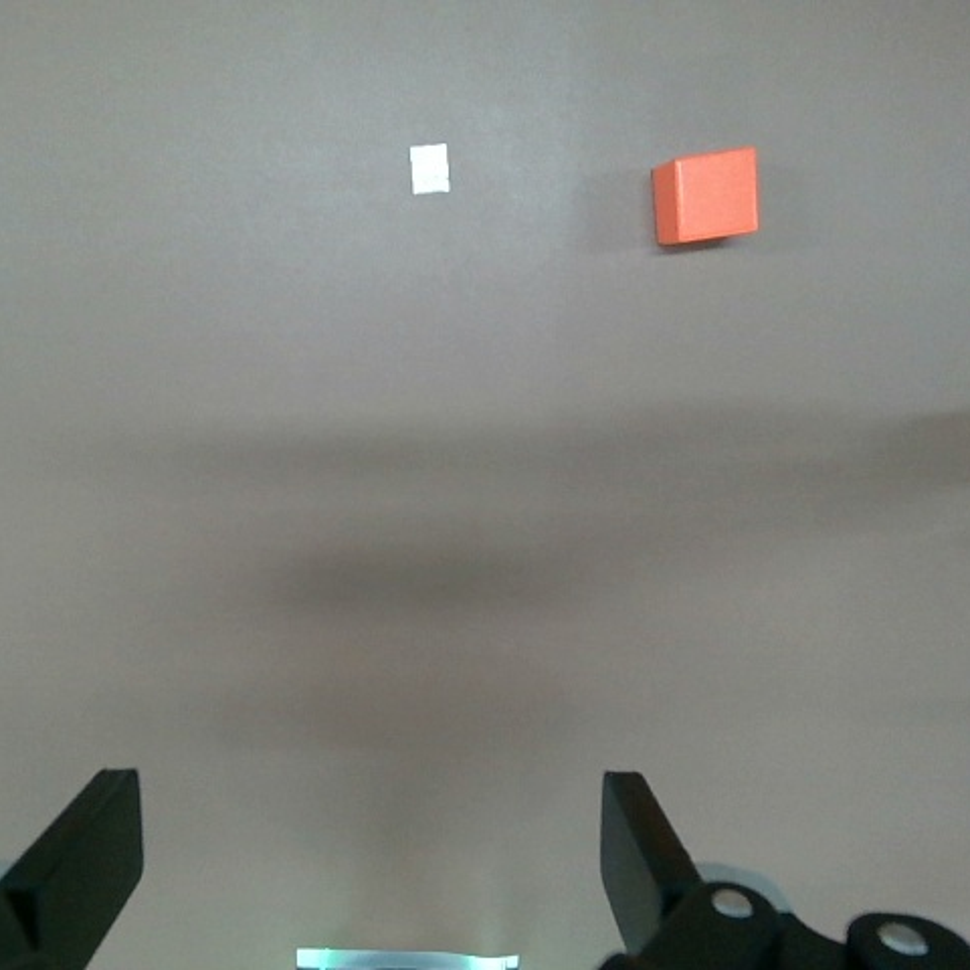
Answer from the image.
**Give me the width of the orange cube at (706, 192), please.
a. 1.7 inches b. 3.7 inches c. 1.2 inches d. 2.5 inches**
d. 2.5 inches

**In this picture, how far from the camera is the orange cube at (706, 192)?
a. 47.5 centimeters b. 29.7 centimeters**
a. 47.5 centimeters

